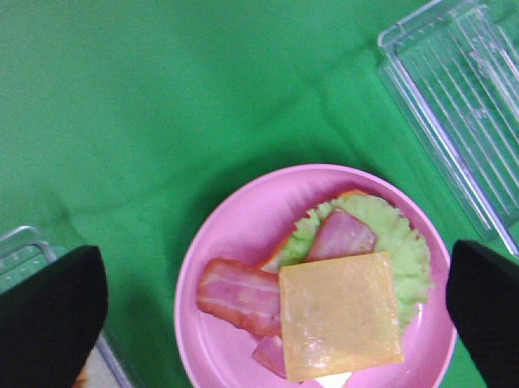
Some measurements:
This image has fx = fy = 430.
Horizontal direction for moving the cheese at (339, 314) to the bacon at (238, 292)? (left/right)
Answer: left
Considering the location of the plate at (248, 225), what displacement along the camera's left/right, up/down and forward/back would the bacon at (238, 292) need to reach it?
Answer: right: 6 millimeters; up: 46 millimeters; forward: 19 millimeters
With respect to the picture, does the cheese at (339, 314) head down or up to reach the plate at (248, 225)?
Answer: up
